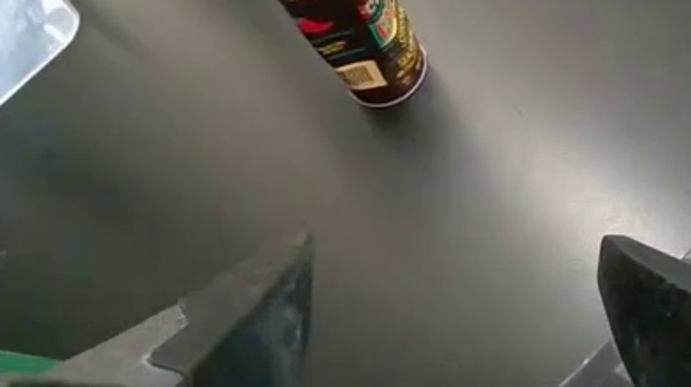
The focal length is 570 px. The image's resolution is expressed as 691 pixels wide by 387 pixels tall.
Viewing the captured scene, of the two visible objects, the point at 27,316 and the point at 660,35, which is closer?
the point at 660,35

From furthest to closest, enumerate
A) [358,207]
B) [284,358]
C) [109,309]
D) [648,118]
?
1. [109,309]
2. [358,207]
3. [648,118]
4. [284,358]

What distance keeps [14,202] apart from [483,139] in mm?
339

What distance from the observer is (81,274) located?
1.243 ft

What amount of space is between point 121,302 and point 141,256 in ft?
0.092

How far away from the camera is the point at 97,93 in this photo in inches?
17.47

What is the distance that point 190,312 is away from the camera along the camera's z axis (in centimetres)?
7.5

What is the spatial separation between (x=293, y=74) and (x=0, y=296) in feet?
0.792

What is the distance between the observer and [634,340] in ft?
0.295

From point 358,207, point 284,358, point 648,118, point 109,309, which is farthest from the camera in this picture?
point 109,309

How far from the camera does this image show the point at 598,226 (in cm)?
25.4

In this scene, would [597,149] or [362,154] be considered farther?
[362,154]

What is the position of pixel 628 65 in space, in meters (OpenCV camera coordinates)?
(0.146, -0.066, 0.276)

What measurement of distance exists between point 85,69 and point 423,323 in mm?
344

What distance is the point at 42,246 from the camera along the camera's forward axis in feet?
1.325

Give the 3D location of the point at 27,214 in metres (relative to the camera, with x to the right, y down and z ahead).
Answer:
(-0.220, 0.014, 0.423)

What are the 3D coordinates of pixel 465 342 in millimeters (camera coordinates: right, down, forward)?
(56, 69, 262)

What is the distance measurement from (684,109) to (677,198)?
0.153 ft

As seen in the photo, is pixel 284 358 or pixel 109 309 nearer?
pixel 284 358

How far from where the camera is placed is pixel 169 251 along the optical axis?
357 mm

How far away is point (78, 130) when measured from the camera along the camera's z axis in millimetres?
437

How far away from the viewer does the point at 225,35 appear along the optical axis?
16.16 inches

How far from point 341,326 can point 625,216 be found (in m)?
0.147
